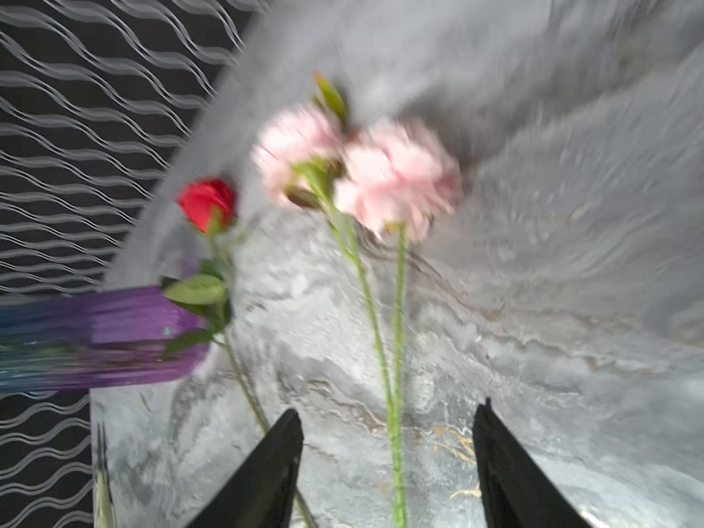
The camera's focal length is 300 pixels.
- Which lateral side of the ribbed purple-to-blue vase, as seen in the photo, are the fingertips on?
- Right
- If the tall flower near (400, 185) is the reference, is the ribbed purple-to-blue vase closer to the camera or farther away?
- Farther
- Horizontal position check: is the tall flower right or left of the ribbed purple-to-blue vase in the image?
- Right
